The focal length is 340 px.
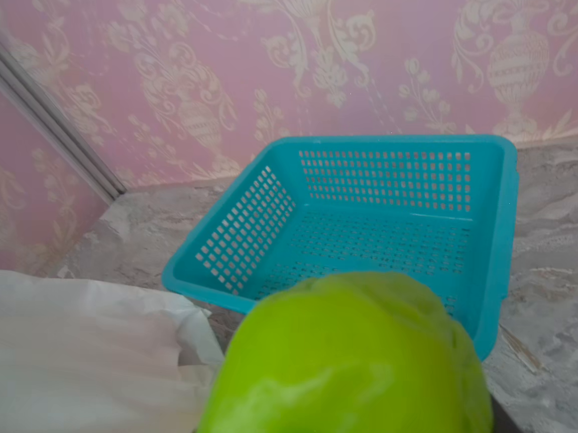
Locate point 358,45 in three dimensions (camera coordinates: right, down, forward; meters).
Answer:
(0.109, -0.243, 0.501)

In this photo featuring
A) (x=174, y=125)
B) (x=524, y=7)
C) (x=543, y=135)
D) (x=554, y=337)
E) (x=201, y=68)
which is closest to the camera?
(x=554, y=337)

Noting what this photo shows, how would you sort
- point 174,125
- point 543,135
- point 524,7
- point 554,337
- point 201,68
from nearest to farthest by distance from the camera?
point 554,337, point 524,7, point 543,135, point 201,68, point 174,125

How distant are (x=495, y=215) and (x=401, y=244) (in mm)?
161

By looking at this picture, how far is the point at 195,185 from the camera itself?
0.79 meters

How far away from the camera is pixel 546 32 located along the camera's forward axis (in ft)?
1.29

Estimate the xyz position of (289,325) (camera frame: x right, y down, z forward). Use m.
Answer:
(0.001, 0.019, 0.065)

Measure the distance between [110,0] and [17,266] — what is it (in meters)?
0.51

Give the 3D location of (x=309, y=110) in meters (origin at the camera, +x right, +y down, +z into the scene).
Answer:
(0.041, -0.179, 0.608)

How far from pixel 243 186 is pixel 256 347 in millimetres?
451

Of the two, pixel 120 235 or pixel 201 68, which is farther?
pixel 120 235

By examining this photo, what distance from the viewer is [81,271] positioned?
0.70 meters

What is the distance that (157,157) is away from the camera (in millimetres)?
820

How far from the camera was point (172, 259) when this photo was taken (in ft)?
1.44

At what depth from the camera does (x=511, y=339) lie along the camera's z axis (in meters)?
0.30

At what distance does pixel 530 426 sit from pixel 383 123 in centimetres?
45.2

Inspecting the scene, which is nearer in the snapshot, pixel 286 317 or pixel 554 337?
pixel 286 317

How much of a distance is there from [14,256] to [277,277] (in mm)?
576

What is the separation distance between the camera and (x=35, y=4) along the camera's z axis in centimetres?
65.6

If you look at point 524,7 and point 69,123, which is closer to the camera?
point 524,7

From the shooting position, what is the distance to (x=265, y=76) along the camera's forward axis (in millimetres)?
594

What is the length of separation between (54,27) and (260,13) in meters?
0.39

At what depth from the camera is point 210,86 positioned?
2.118 ft
